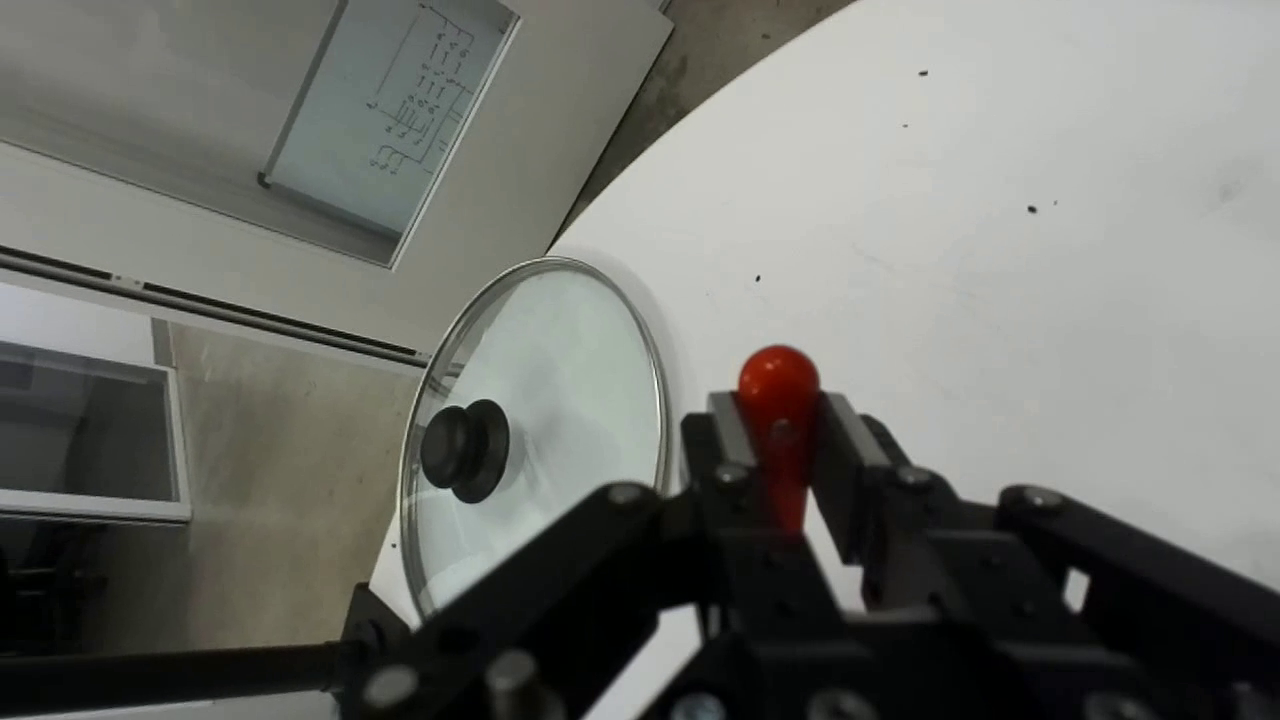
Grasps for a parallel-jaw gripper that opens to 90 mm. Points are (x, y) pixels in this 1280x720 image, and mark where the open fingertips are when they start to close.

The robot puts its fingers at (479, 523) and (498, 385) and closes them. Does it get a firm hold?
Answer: Yes

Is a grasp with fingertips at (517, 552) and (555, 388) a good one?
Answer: No

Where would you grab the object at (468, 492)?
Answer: [[476, 393], [497, 517]]

